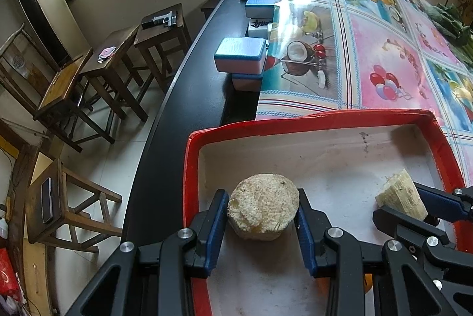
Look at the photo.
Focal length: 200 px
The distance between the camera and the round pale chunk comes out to 0.099 meters.
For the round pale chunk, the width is 0.036 meters.
